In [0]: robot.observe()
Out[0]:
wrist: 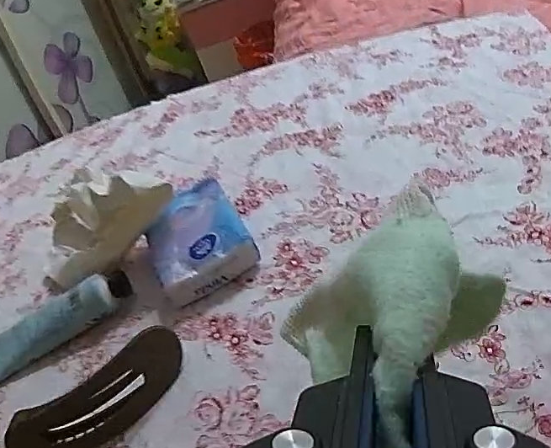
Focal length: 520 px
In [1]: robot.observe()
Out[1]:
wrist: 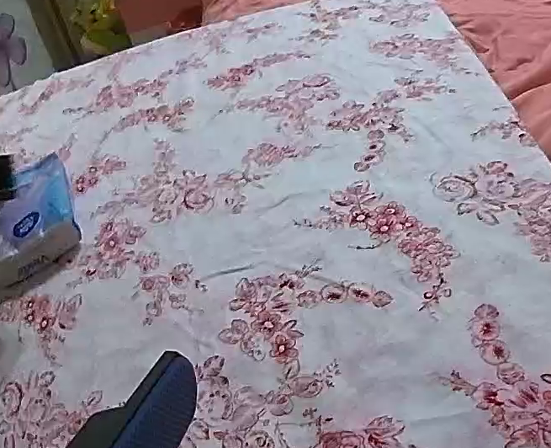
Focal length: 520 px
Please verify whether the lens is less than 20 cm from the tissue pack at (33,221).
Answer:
no
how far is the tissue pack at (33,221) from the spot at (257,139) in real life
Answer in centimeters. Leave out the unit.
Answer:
12.6
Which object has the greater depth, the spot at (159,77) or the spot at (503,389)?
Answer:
spot at (159,77)
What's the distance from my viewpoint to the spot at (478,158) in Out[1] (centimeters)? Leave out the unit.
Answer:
22.2
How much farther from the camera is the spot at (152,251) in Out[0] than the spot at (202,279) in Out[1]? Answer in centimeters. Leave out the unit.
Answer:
7.2
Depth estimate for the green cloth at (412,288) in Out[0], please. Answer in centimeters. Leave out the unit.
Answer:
10.8
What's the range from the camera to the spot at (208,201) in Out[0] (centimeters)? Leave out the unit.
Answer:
30.1
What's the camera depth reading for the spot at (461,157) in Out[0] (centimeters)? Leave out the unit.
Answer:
28.3
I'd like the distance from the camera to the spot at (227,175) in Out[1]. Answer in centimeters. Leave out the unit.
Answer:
26.1
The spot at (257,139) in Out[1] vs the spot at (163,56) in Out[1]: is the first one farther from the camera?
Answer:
no
